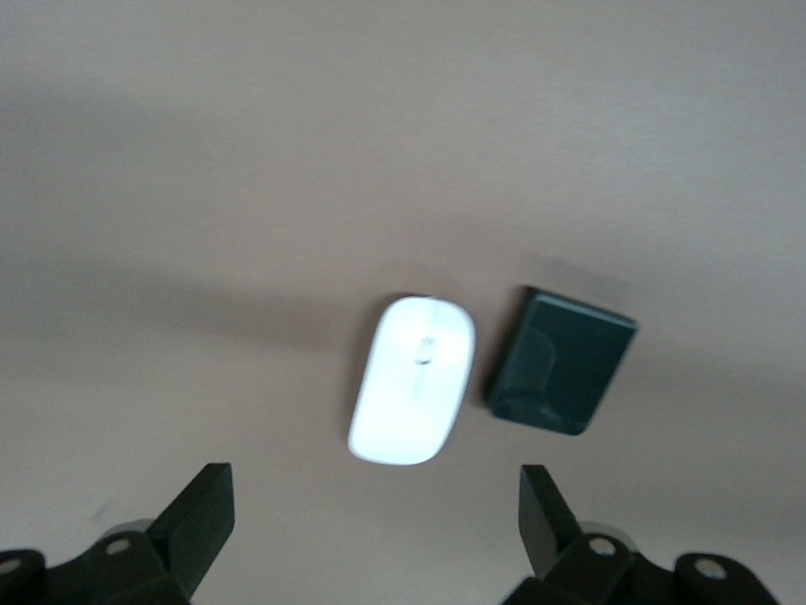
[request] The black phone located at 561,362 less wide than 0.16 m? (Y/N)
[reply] Y.
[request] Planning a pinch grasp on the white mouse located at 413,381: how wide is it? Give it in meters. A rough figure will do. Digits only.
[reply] 0.06
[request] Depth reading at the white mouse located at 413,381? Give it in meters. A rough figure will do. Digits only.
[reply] 0.27
